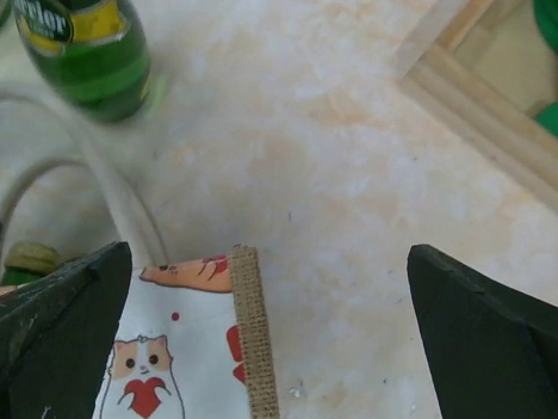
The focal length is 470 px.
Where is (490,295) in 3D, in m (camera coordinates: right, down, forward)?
(0.044, 0.018, 0.097)

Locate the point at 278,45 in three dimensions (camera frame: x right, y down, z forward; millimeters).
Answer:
(0, -130, 364)

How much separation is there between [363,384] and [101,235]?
0.21 m

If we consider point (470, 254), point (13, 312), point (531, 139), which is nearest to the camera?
point (13, 312)

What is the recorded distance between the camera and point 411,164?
0.36 m

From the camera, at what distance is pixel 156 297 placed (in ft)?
0.66

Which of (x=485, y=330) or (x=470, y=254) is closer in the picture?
(x=485, y=330)

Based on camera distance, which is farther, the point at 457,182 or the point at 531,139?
the point at 457,182

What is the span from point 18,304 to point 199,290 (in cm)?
12.1

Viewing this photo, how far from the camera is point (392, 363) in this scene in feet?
1.09

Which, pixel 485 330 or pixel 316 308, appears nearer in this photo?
pixel 485 330

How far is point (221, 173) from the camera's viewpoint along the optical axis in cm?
33.9

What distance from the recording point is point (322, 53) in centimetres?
36.9

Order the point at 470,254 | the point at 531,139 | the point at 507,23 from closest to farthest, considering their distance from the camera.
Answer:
the point at 531,139, the point at 470,254, the point at 507,23

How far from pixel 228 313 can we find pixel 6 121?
230 mm

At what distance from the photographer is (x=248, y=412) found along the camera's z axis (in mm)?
201

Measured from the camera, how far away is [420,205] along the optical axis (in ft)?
1.17

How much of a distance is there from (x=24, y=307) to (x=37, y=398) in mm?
19

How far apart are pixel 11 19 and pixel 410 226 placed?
0.34 meters

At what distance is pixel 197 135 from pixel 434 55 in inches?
7.07

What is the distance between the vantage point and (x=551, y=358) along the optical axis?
74 mm

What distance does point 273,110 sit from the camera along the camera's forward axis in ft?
1.16

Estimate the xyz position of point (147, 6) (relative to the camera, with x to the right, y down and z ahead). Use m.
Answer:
(-0.102, -0.158, 0.354)
